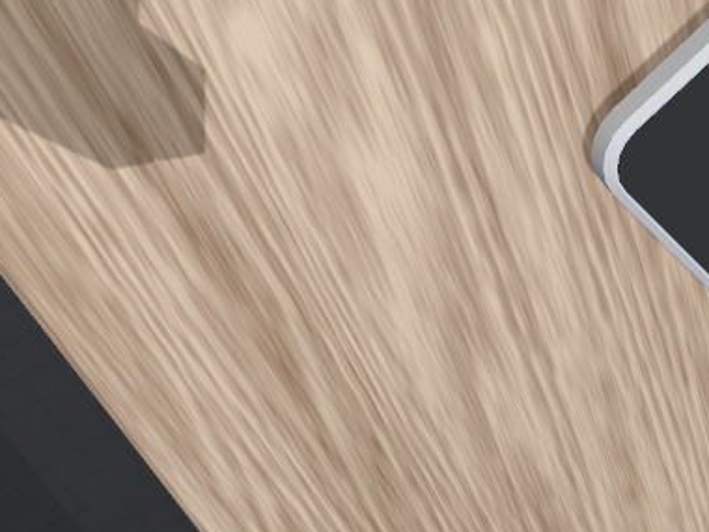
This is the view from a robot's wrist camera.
1. For this photo, is pixel [644, 45] or pixel [681, 286] closer to the camera? Reply in plain English.
Of the two, pixel [644, 45] and pixel [681, 286], the one nearest the camera is pixel [644, 45].
2. Estimate, in the real 3D scene, the distance from pixel [644, 45] to pixel [681, 286]. Answer in mm. Reply in plain English.
The distance separating pixel [644, 45] and pixel [681, 286] is roughly 58 mm.
3. What distance separates pixel [379, 101] from pixel [232, 409], in mm? Reply in plain English.
The distance from pixel [379, 101] to pixel [232, 409] is 69 mm.
4. For the log: distance between pixel [472, 366] and pixel [86, 256], in mm? Reply in plain English.
The Euclidean distance from pixel [472, 366] to pixel [86, 256] measures 82 mm.
5. Pixel [232, 409] — depth, in mm? Reply in plain English.
Pixel [232, 409] appears at a camera distance of 208 mm.
6. Check which of pixel [415, 512] and pixel [86, 256] is farther from the camera. Reply in plain English.
Measured from the camera, the farther of pixel [415, 512] and pixel [86, 256] is pixel [415, 512].
7. Quick one: depth of pixel [379, 101], in mm? Reply in plain English.
The z-distance from the camera to pixel [379, 101] is 179 mm.
8. What's the camera's distance to pixel [472, 366], in mm? Reply in plain English.
Looking through the camera, pixel [472, 366] is about 218 mm away.
